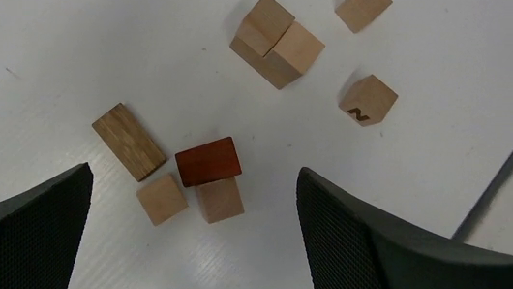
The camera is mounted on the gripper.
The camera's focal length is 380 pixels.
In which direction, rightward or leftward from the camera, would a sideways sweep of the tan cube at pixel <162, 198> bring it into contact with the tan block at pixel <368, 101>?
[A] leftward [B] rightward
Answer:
B
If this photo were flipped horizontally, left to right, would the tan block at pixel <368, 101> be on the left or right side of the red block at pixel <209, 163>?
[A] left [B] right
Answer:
A
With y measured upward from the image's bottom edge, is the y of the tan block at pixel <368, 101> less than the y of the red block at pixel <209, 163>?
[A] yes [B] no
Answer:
B
